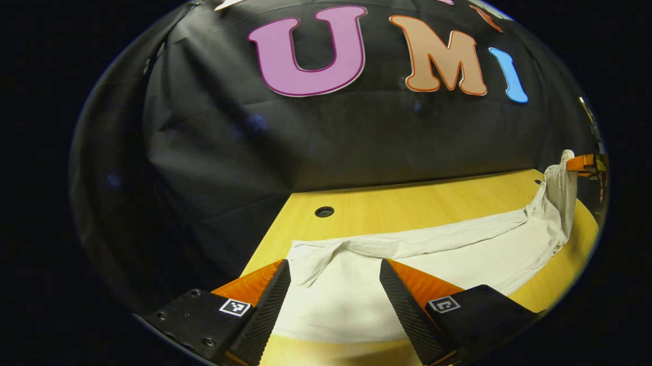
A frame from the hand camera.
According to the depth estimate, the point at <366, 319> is 17 cm from the camera.
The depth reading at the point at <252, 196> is 58 cm.
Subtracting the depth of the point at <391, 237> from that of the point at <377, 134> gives 13 cm.
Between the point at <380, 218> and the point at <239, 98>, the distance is 52 cm.
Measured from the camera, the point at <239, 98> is 41 cm away.
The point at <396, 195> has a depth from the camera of 52 cm.
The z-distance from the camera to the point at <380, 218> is 42 cm.
